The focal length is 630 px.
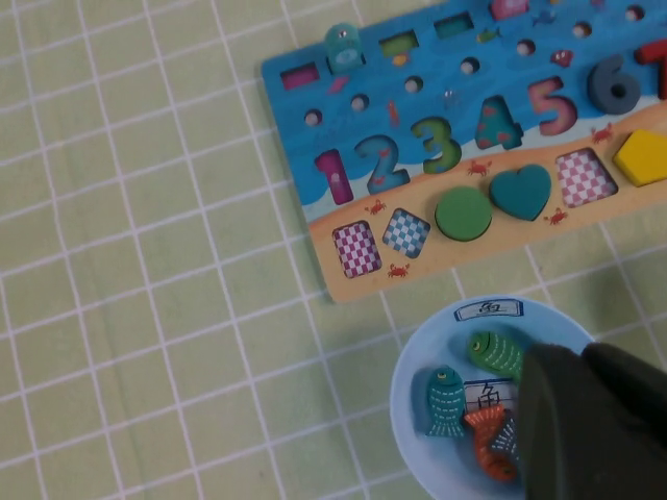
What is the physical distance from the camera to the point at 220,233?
414 millimetres

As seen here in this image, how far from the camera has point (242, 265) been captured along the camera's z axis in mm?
407

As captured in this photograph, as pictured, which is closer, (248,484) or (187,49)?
(248,484)

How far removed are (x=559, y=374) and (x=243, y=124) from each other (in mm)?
363

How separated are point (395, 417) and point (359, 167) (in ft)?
0.534

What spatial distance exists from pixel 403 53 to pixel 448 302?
172mm

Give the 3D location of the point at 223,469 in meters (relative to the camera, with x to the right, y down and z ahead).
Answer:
(-0.062, 0.126, 0.378)

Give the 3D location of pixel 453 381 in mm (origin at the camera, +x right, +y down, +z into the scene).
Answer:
(73, 71, 365)

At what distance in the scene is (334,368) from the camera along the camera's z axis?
15.18 inches

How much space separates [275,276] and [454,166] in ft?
0.443

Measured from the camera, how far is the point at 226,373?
0.391 m

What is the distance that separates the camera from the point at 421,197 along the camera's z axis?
0.402 meters

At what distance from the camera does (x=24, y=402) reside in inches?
15.74

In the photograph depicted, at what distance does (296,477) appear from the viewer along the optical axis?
373 millimetres

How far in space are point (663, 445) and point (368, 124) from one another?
1.182 ft

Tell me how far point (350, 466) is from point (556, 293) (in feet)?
0.527

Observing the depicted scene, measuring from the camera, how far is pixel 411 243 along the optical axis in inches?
15.61

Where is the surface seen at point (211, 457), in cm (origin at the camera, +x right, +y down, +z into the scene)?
(-6.9, 12.0, 38.0)

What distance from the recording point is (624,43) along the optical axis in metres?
0.413
